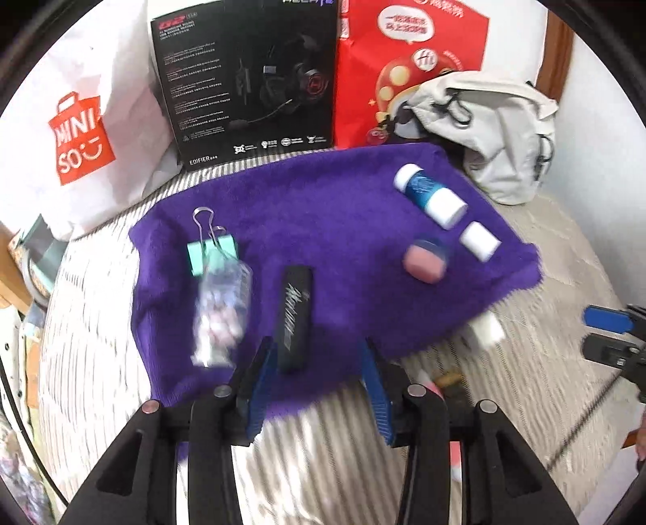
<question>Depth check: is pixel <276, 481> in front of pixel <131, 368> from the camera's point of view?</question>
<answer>yes</answer>
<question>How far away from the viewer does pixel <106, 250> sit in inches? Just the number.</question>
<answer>8.7</answer>
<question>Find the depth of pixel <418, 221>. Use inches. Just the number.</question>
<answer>9.3</answer>
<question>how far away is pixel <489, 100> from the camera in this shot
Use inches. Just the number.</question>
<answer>7.1</answer>
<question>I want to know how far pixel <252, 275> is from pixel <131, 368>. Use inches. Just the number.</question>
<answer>5.4</answer>
